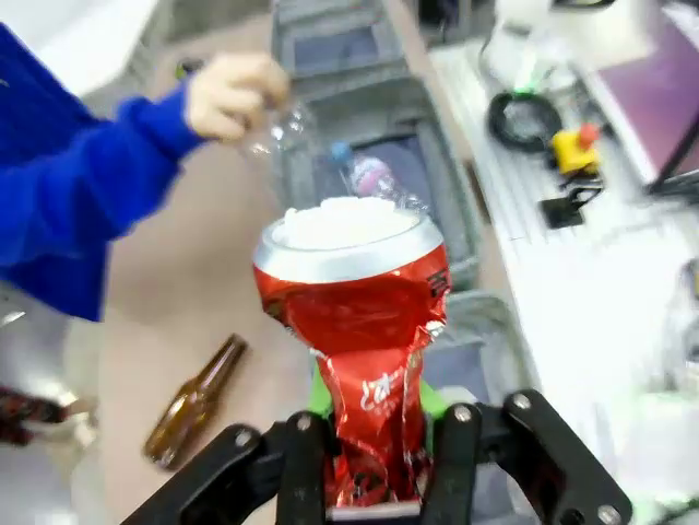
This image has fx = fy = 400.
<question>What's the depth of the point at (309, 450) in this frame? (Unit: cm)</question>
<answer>9.5 cm.</answer>
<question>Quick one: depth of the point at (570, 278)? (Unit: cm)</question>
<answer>59.0 cm.</answer>
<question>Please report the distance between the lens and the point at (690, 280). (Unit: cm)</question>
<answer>53.8 cm.</answer>
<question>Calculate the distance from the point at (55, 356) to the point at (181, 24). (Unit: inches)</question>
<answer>98.7 in.</answer>
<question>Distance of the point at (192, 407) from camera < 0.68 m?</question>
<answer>Yes.</answer>
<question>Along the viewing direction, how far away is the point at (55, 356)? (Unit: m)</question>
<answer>1.509 m.</answer>
